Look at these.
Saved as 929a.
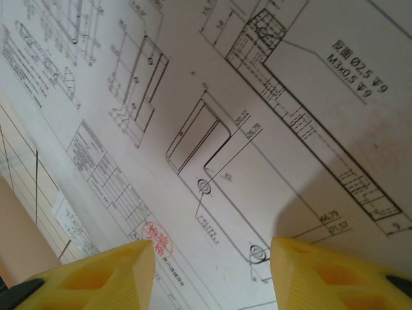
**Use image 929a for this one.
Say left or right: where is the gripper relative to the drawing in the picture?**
Right.

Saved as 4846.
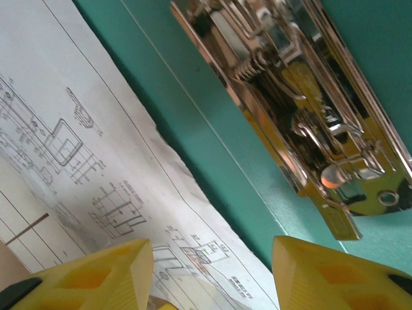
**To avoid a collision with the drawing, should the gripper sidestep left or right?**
Right.

